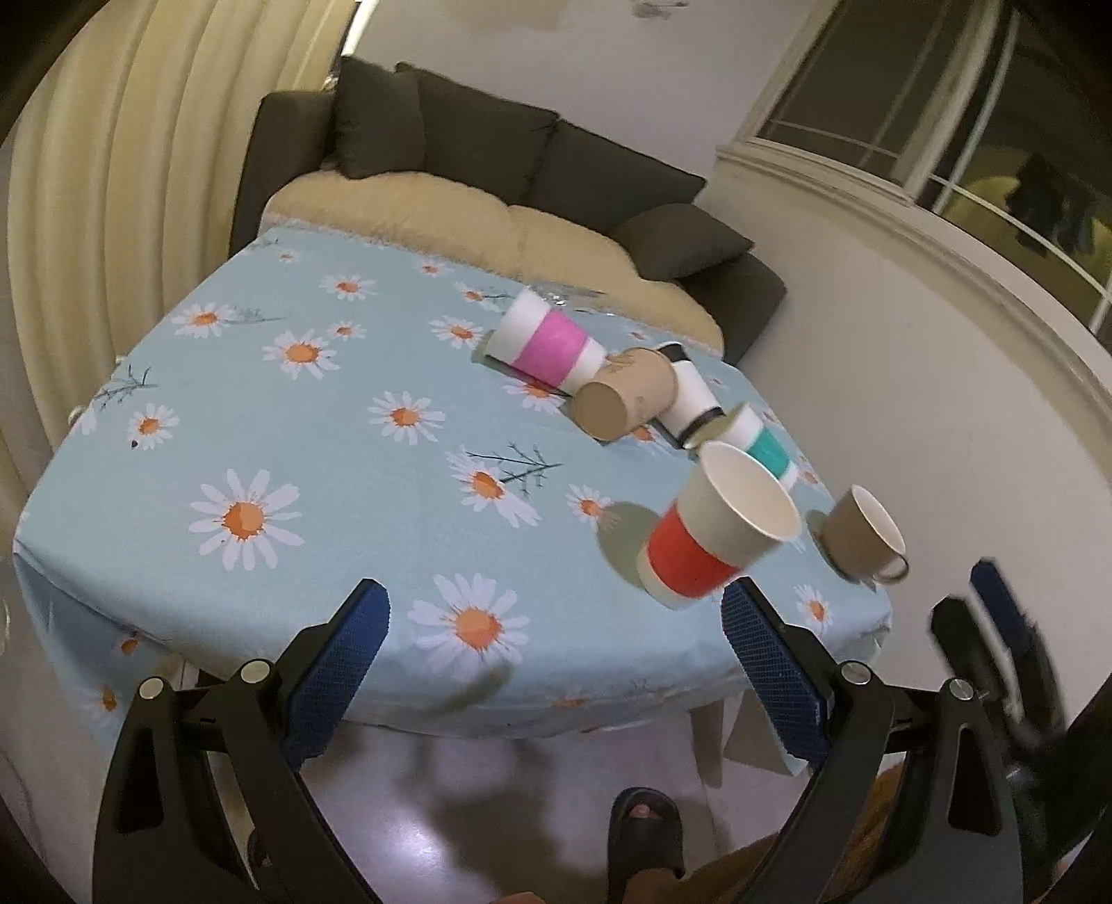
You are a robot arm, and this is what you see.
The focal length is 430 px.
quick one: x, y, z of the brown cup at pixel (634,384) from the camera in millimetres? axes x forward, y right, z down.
(342, 62, -66)
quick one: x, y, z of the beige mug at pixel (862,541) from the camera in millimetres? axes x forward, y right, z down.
(357, 315, 79)
